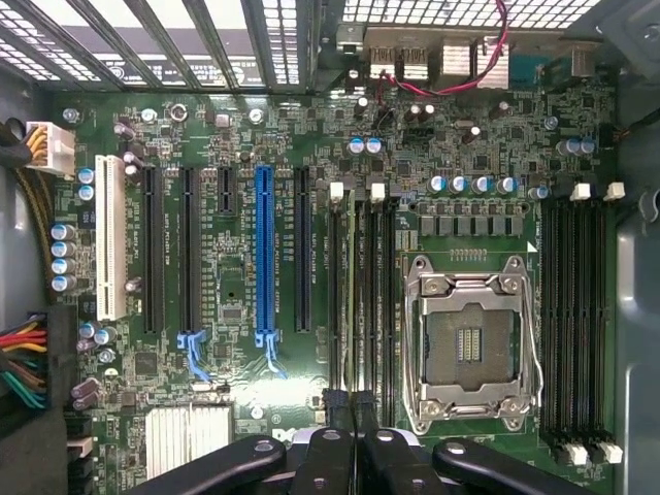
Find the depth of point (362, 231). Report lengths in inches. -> 9.0 inches
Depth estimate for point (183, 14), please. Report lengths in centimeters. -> 15.1 centimeters
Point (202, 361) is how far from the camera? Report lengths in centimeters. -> 22.7 centimeters
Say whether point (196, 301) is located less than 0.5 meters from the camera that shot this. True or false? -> true
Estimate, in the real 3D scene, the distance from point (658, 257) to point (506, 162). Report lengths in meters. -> 0.095 meters
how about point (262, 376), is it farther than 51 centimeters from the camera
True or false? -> false
